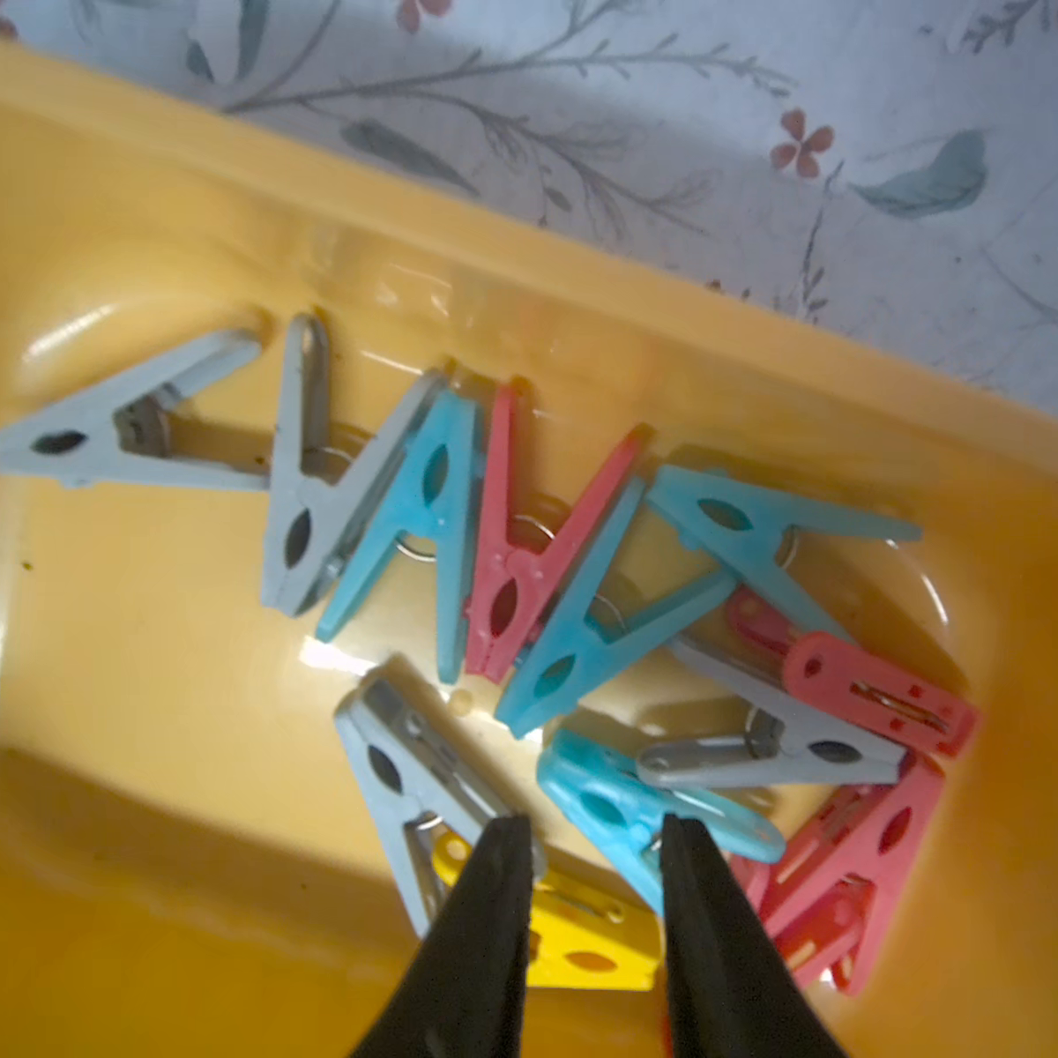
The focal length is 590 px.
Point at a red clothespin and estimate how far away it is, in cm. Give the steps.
Location: (844, 681)
Edge pixels: (864, 727), (893, 664)
Span in pixels = sqrt((893 - 864)^2 + (727 - 664)^2) = 69 px
Physical span: about 1.3 cm
Depth = focal length * physical span / span in pixels = 590 * 1.3 / 69 = 11.1 cm
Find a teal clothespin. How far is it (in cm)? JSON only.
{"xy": [733, 519], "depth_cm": 12.6}
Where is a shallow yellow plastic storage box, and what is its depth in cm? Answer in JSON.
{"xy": [68, 843], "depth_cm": 14.3}
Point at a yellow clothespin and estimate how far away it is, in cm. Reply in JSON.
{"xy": [592, 935], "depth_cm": 13.4}
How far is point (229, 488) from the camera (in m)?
0.122
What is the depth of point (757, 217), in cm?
12.6
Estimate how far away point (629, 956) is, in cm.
13.5
